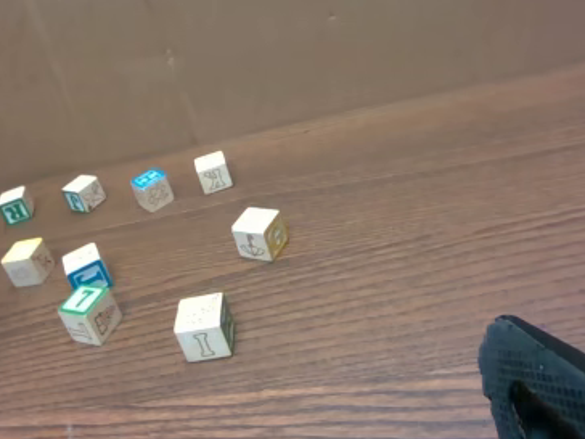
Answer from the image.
what's the forward distance to the white cube at <203, 325> from the fingertips along the gripper's axis
[A] 18 cm
[B] 11 cm
-> [A]
In this wrist-cam shot, is the white cube at <203, 325> on the left or the right side of the fingers?
[A] right
[B] left
-> [B]
